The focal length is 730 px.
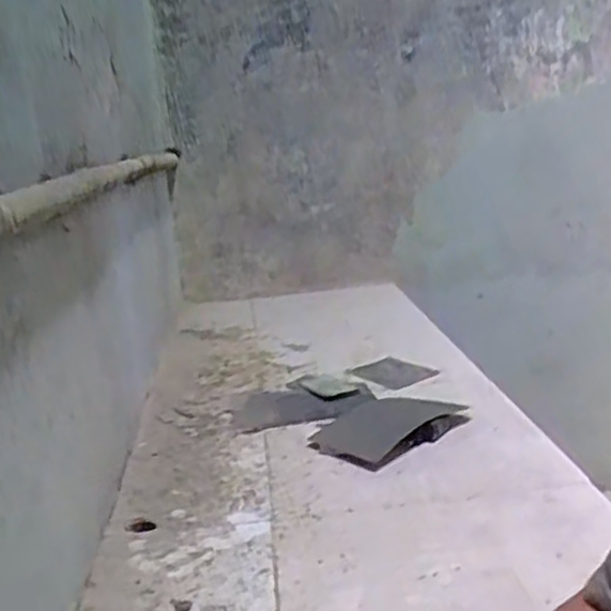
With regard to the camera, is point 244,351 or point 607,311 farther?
point 607,311

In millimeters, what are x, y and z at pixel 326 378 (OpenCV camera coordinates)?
(40, 135, 1360)

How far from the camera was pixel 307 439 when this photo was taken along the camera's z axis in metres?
1.096

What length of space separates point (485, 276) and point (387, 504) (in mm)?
1321

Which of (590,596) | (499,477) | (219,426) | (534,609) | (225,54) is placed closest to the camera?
(590,596)

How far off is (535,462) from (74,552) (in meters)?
0.585

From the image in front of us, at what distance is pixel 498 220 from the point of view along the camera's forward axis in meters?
2.108

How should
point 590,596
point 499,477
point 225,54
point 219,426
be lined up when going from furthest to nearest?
point 225,54 → point 219,426 → point 499,477 → point 590,596

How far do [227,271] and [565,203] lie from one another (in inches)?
39.29

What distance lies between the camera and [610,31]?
2040mm

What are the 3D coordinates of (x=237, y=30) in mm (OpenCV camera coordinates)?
(-184, -737, 1965)

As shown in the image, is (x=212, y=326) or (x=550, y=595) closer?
(x=550, y=595)

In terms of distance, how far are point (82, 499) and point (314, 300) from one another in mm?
1130

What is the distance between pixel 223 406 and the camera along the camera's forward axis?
127.5 cm

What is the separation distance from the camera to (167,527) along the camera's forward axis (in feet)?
2.949

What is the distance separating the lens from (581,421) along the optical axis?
2198 millimetres

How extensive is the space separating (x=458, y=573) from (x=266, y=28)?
1.582 metres

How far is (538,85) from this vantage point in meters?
2.064

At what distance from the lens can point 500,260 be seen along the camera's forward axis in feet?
6.979

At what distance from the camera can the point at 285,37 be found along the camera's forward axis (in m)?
1.975

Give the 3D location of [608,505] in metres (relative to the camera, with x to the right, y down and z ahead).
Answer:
(0.343, 0.227, 0.832)

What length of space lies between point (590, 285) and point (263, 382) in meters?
1.232

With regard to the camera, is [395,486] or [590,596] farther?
[395,486]
